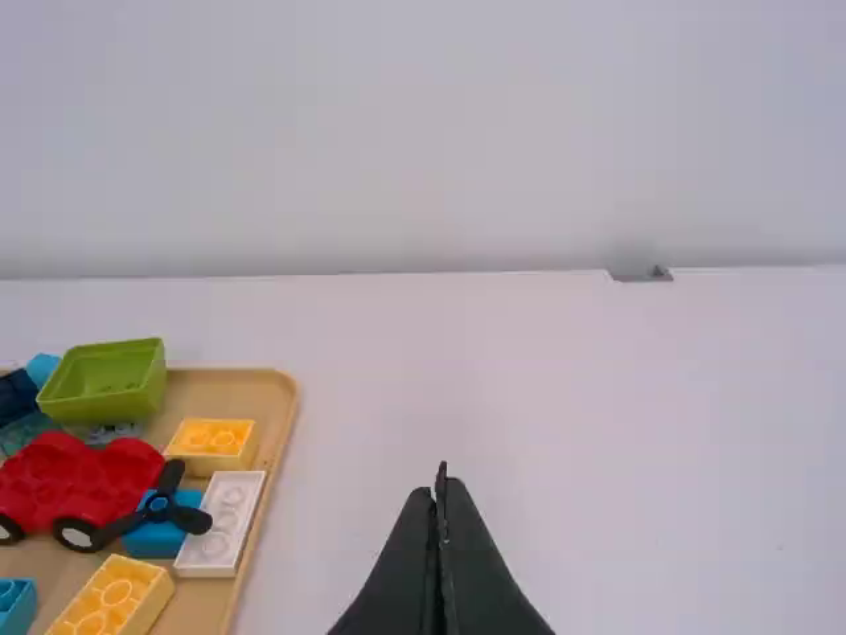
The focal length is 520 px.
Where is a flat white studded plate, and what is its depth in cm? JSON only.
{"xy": [222, 525], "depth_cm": 28.6}
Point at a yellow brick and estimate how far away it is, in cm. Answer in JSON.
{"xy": [212, 439], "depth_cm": 32.8}
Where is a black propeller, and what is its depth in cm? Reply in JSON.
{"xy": [161, 507], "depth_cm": 27.8}
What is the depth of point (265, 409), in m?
0.381
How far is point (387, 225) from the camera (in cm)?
56.7
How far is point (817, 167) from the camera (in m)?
0.550
